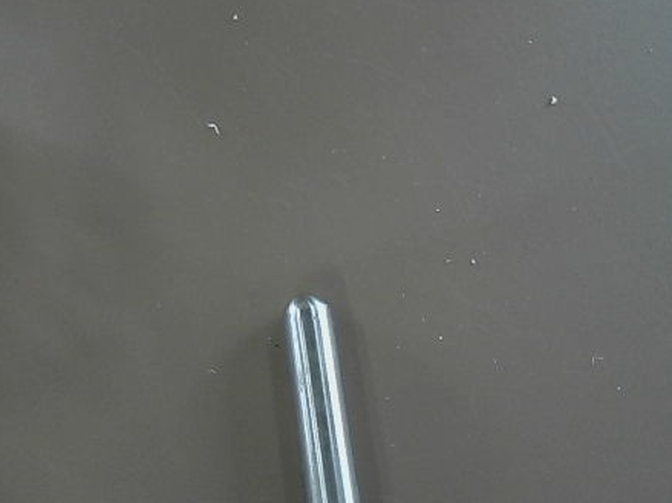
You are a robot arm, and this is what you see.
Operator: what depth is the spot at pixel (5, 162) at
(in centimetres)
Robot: It's about 35.9 centimetres away.
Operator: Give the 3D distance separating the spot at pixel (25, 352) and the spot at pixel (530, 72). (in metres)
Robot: Close to 0.292 metres.
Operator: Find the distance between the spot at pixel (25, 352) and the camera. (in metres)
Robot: Roughly 0.344 metres from the viewpoint.
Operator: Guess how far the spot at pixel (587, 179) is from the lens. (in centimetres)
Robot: Close to 36.5 centimetres.
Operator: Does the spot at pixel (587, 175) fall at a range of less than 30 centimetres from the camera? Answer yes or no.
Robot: No.
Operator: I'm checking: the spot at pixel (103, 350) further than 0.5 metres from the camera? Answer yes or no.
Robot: No.
